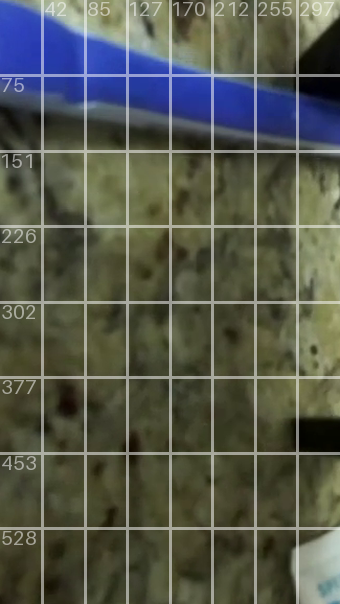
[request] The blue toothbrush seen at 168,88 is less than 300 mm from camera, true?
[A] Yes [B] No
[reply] [A] Yes
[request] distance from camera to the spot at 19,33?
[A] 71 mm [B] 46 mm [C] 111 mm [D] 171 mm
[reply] [C] 111 mm
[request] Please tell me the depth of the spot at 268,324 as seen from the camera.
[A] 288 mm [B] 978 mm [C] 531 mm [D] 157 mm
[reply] [D] 157 mm
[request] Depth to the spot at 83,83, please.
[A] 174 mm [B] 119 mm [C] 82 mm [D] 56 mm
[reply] [B] 119 mm
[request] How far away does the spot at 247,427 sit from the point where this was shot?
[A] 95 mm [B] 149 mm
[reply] [B] 149 mm
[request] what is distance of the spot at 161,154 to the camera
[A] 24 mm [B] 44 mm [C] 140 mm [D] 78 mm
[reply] [C] 140 mm
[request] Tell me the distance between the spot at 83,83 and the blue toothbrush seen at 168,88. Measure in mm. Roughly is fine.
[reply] 18 mm.
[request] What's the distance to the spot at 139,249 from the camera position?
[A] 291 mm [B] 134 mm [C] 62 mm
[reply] [B] 134 mm
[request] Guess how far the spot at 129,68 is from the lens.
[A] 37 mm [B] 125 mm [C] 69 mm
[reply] [B] 125 mm
